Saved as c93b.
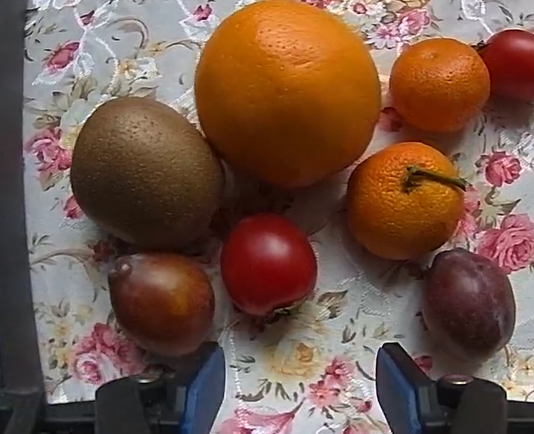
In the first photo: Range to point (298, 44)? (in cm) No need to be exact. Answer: 17
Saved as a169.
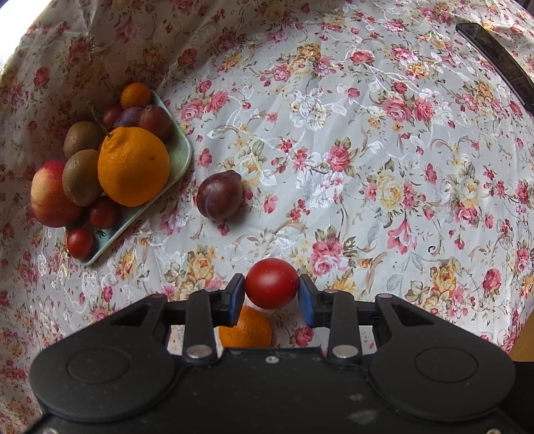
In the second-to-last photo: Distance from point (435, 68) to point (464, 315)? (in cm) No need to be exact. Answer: 9
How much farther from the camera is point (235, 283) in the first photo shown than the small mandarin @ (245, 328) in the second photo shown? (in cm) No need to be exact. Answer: 3
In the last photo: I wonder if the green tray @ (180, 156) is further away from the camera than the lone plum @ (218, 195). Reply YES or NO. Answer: YES
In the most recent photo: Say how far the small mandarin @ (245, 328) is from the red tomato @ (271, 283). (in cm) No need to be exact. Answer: 5
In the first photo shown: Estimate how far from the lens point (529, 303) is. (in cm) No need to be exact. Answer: 20
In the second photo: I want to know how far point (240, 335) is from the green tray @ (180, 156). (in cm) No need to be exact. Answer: 17
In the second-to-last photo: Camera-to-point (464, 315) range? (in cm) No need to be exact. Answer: 18
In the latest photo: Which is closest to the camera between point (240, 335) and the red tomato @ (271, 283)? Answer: red tomato @ (271, 283)
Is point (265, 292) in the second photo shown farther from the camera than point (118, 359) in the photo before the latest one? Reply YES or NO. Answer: NO
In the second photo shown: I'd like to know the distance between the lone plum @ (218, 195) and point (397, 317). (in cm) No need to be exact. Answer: 15
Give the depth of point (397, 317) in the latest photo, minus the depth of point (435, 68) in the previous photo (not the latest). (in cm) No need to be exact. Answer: -13
